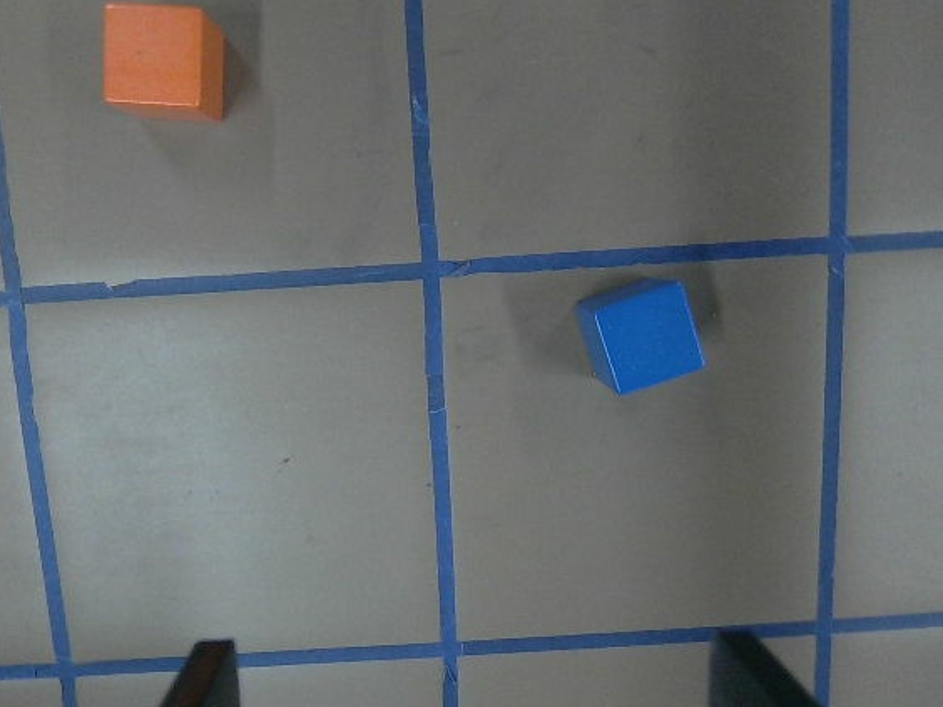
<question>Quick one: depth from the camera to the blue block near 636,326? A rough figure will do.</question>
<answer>roughly 16 in</answer>
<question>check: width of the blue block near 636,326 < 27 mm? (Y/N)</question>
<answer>N</answer>
